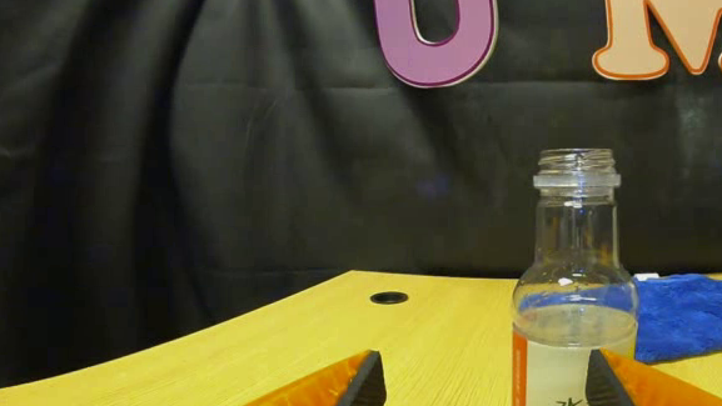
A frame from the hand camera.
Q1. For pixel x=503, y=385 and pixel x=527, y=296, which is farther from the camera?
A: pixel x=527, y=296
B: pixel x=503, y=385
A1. B

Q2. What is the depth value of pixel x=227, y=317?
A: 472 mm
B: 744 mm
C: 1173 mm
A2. B

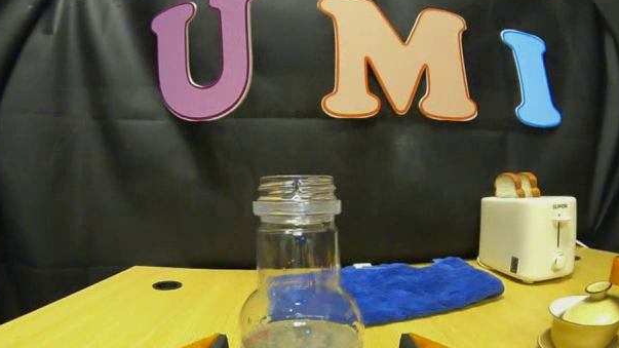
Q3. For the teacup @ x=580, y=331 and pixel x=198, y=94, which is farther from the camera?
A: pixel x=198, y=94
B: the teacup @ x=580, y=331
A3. A

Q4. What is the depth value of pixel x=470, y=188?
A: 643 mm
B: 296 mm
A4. A

